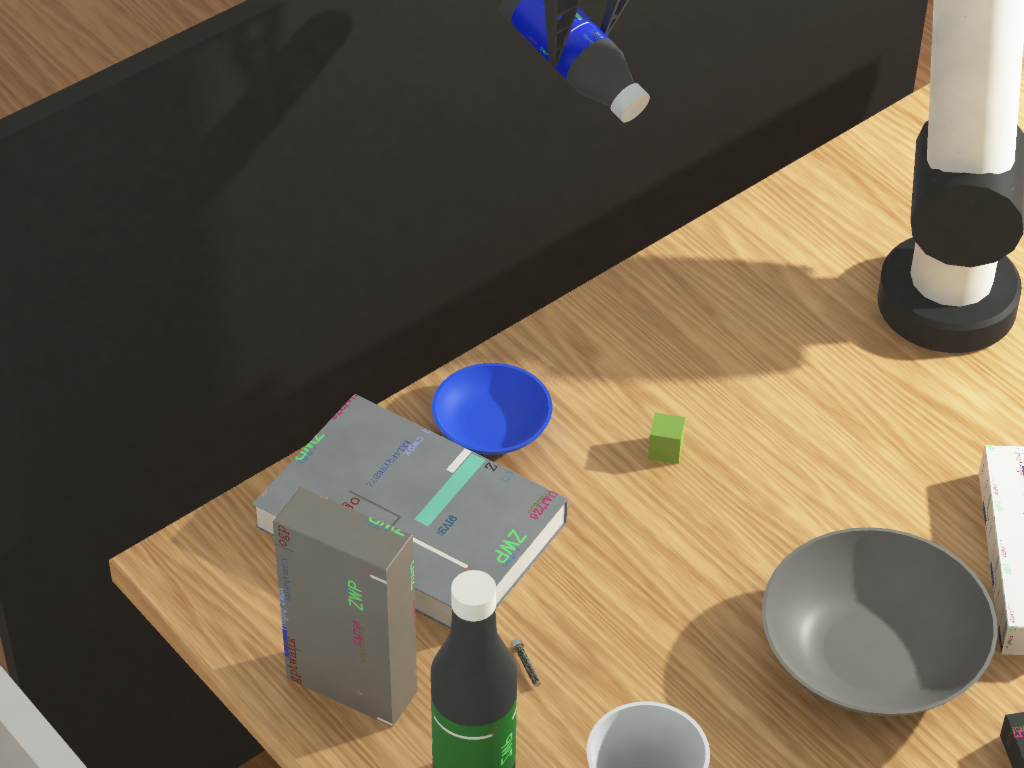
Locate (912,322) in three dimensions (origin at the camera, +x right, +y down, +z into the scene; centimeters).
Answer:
(33.6, -5.2, 219.6)

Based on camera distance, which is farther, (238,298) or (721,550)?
(238,298)

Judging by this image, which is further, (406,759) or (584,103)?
(584,103)

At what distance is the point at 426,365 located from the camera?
2555 millimetres

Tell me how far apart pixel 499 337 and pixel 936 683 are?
49.3 cm

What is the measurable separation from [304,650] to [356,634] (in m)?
0.068

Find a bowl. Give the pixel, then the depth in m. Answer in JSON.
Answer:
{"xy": [492, 408], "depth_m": 2.157}

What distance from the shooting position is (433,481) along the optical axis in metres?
2.069

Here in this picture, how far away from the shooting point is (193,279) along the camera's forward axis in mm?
2246

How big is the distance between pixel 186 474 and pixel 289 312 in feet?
0.599

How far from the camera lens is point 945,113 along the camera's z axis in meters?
2.058

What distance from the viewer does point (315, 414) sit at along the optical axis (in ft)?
8.142

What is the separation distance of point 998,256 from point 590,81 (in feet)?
1.197

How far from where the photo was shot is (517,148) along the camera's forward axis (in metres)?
2.442

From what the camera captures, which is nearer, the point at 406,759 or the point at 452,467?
the point at 406,759

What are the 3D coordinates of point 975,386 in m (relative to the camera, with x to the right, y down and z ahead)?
(0.387, 0.002, 2.184)

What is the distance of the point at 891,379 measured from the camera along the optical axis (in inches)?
86.17

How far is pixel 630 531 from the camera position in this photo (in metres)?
2.074
